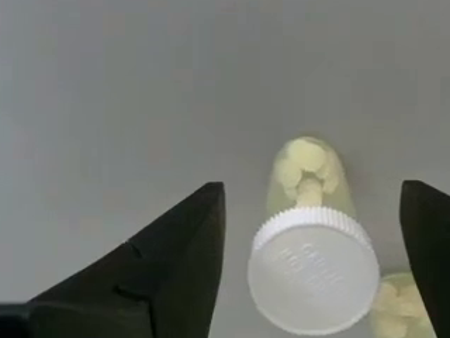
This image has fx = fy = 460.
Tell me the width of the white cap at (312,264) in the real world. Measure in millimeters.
24 millimeters
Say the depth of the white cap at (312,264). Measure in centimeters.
8.4 centimeters
